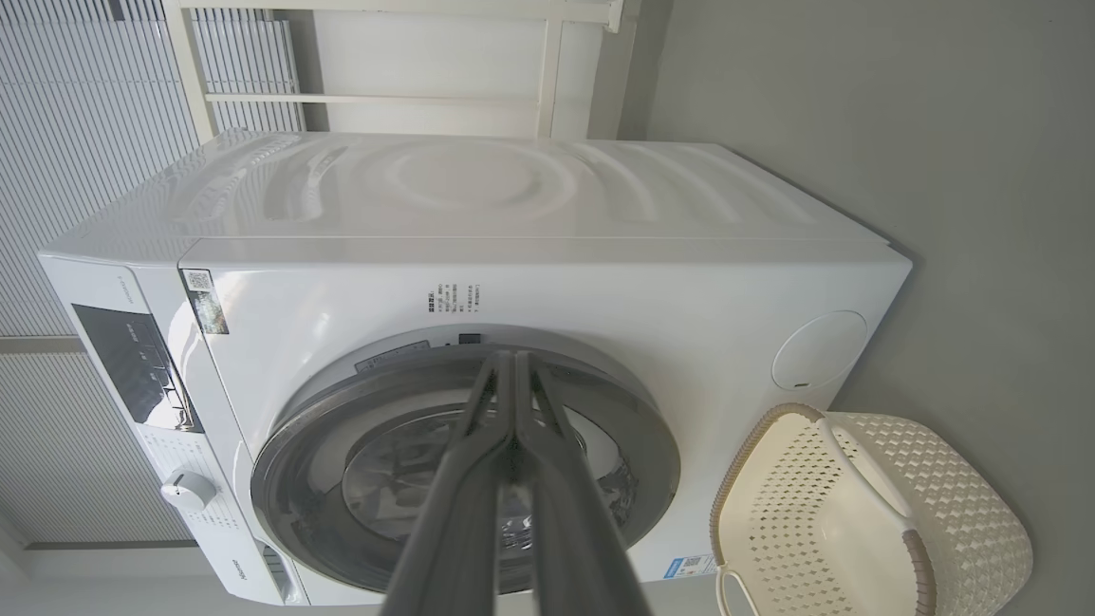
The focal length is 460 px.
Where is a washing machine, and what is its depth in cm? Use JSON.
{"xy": [297, 289], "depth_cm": 41.4}
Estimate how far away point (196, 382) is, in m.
0.469
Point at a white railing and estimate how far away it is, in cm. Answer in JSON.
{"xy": [559, 11], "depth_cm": 111.4}
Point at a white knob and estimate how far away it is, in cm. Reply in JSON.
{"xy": [187, 491], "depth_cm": 55.0}
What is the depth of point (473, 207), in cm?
53.1
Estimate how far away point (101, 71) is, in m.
1.173
